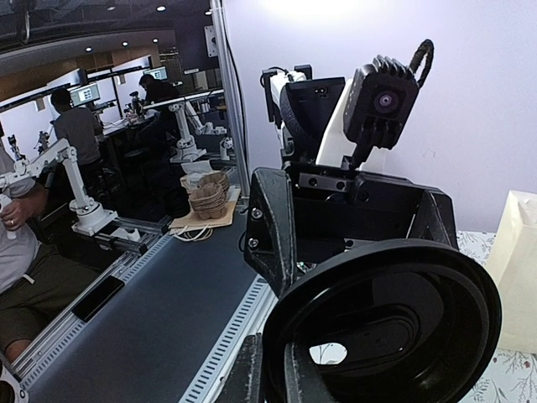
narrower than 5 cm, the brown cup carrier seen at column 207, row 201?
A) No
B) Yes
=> A) No
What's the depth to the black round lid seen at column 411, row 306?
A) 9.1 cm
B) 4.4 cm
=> A) 9.1 cm
